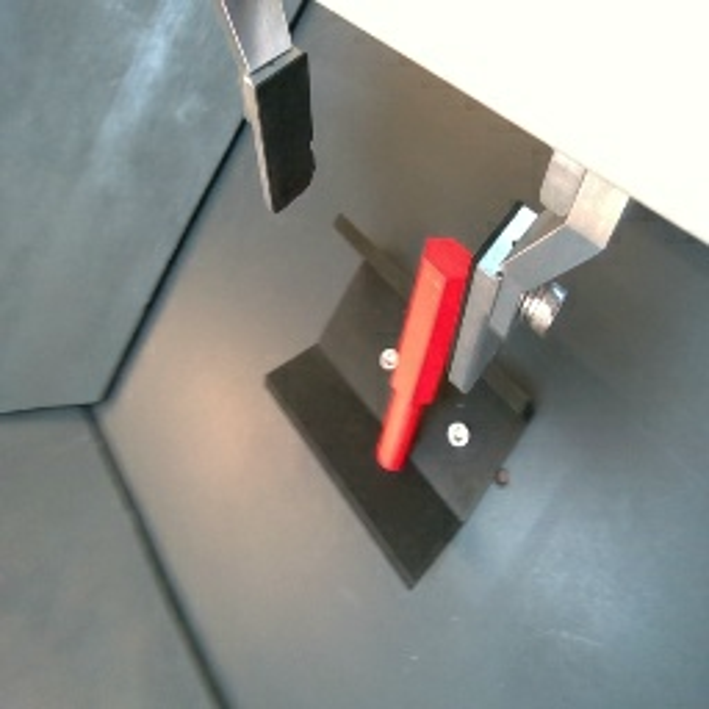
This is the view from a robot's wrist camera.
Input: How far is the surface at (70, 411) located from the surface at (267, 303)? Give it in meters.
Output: about 0.207 m
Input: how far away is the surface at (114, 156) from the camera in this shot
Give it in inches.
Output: about 12.8 in
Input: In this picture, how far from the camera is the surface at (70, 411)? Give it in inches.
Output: about 14.7 in
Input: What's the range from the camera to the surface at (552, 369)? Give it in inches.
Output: about 8.7 in
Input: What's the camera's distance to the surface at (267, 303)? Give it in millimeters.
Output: about 307 mm
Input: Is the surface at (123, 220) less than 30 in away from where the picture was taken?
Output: yes
